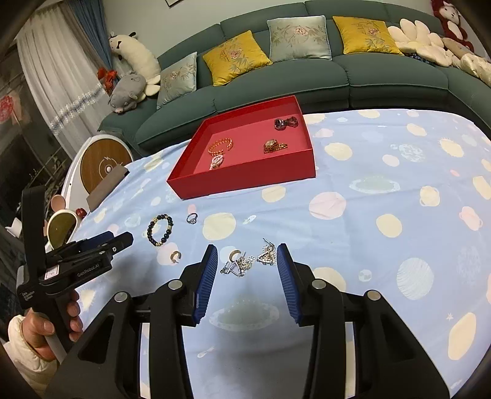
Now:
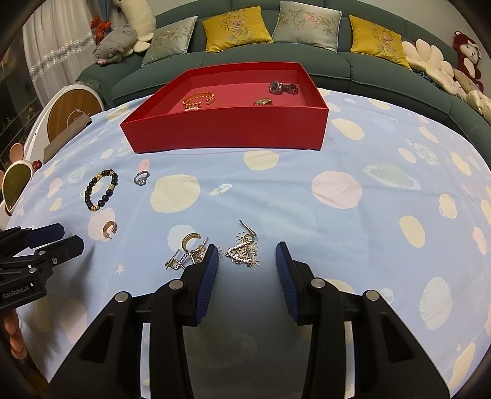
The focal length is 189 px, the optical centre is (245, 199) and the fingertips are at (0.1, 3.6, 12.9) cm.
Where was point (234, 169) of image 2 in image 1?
[256, 204]
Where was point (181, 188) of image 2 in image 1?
[223, 222]
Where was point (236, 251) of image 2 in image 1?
[262, 257]
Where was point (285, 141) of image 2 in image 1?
[288, 176]
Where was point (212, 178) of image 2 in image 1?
[243, 212]
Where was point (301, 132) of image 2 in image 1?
[298, 168]
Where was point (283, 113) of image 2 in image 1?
[282, 161]
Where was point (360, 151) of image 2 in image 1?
[348, 170]
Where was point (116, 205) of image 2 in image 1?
[176, 239]
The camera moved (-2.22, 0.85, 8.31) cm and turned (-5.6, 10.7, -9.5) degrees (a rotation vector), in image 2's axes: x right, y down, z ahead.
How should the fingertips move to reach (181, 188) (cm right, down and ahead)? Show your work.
In image 1: (223, 222)
Lens distortion: small
Corrected for the turn = (223, 222) rotated by (5.6, -10.7, 9.5) degrees = (184, 197)
Parallax in y = 197 - 188 = 9 px, too small to triangulate
Depth: about 17.2 cm
Right of the camera: about -6.1 cm
Down from the camera: about -1.0 cm
From the fingertips = (right, down, depth) - fingertips = (-6.1, -1.0, 17.2) - (0.1, 3.6, 12.9) = (-6.2, -4.6, 4.3) cm
Is that point where the fingertips would close? no
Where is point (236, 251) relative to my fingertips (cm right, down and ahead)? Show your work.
In image 1: (262, 257)
Lens distortion: small
Corrected for the turn = (262, 257) rotated by (5.6, -10.7, 9.5) degrees = (219, 237)
Parallax in x = 219 - 236 = -17 px
Pixels from centre = 219 - 245 = -26 px
Depth = (focal length * move right - pixels from centre * move ahead) / parallax = (189 * (-2.22) - (-26) * 8.31) / (-17) = (-419.58 - (-216.06)) / (-17) = -203.52 / (-17) = 12.0 cm
Right of the camera = (x - centre x) * depth / focal length = (236 - 245) * 12.0 / 189 = -0.6 cm
Down from the camera = (y - centre y) * depth / focal length = (251 - 199) * 12.0 / 189 = 3.3 cm
From the fingertips = (right, down, depth) - fingertips = (-0.6, 3.3, 12.0) - (0.1, 3.6, 12.9) = (-0.7, -0.3, -0.9) cm
Is that point where the fingertips would close? yes
